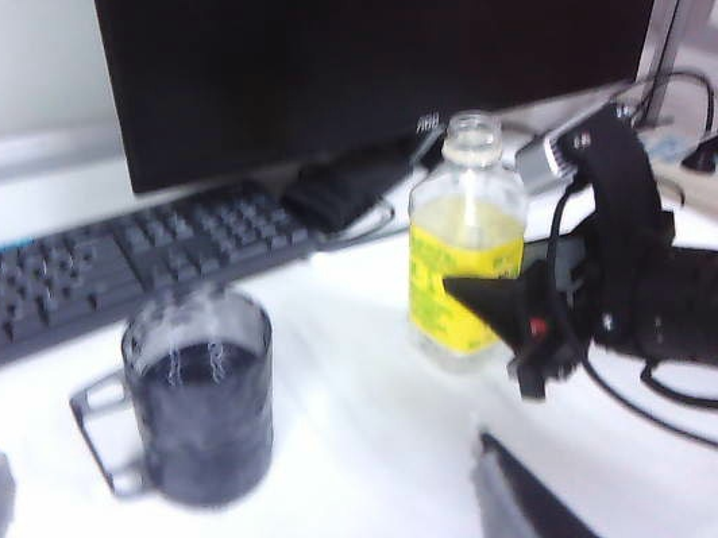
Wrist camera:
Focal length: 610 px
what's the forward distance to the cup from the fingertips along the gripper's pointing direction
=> 5.8 in
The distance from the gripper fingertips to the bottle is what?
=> 11.0 in
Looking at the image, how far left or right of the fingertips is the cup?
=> left 1.2 in
